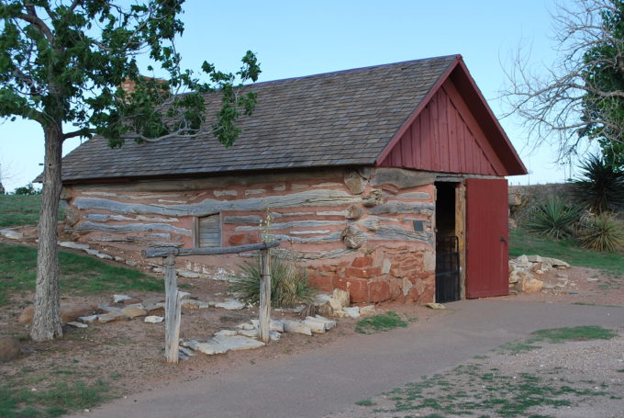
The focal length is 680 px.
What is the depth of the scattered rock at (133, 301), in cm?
1050.0
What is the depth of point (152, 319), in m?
9.477
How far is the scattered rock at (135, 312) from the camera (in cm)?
971.9
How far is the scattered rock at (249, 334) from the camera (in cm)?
903.1
